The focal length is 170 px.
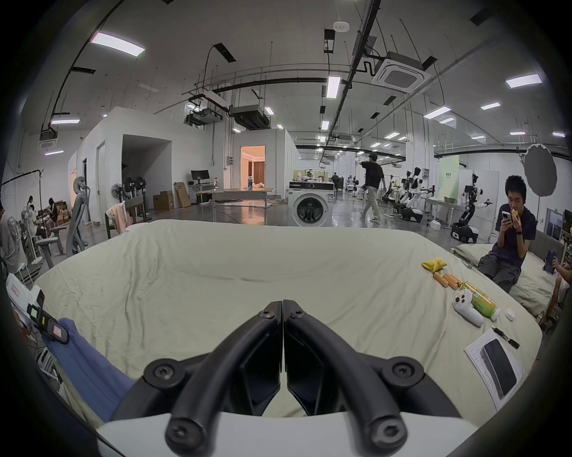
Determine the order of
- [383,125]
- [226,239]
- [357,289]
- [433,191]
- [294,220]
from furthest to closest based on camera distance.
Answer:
[383,125] → [433,191] → [294,220] → [226,239] → [357,289]

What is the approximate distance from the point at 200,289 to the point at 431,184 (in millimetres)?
7863

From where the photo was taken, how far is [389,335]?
269 millimetres

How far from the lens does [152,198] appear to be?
185.16 inches

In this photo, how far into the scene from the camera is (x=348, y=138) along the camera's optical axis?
23.438 feet

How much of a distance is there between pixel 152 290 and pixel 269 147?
7142 millimetres

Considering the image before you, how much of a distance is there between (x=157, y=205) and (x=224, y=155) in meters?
3.247

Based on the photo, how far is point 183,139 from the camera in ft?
15.530

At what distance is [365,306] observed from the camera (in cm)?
36.9

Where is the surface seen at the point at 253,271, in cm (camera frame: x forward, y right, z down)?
(52.3, -10.5, 13.7)

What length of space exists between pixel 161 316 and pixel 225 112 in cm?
758.7

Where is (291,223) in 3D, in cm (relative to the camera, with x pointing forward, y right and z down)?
(226.9, 7.3, -6.8)

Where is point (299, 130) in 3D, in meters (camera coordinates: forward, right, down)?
(8.071, 0.737, -5.277)

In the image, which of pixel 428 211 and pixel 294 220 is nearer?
pixel 294 220

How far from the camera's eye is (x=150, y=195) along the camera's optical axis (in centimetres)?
485.7

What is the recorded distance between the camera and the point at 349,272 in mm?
522

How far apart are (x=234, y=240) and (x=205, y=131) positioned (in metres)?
7.208

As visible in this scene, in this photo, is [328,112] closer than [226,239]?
No

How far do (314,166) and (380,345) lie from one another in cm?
827.0

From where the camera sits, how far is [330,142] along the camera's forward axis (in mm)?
7524

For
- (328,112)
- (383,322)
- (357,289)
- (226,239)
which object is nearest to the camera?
(383,322)

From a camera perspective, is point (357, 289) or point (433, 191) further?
point (433, 191)

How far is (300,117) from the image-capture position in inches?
308.17
